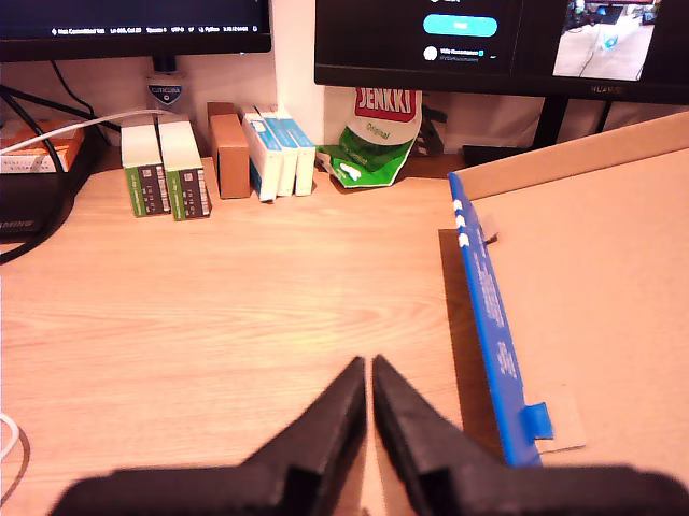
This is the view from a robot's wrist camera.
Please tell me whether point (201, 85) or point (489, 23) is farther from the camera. point (201, 85)
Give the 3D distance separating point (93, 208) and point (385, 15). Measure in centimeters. 32.4 cm
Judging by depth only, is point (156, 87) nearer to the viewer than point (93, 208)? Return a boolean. false
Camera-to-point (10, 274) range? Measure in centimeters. 36.8 cm
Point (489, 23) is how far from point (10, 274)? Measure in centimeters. 44.6 cm
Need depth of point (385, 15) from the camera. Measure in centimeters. 43.7 cm
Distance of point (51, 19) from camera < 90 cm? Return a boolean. true
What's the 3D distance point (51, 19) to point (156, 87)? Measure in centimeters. 14.9 cm
